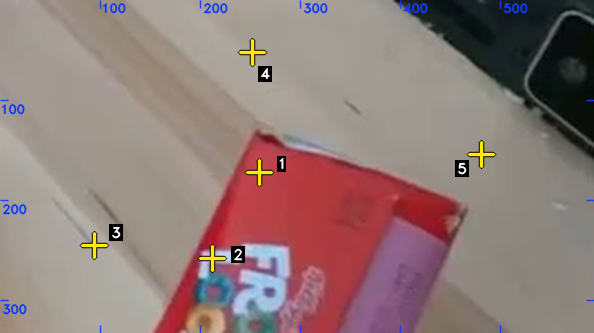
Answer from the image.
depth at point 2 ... 4.7in
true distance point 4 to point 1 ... 6.5in
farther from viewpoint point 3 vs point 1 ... Point 3
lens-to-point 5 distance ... 10.4in
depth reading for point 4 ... 11.2in
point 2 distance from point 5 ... 6.5in
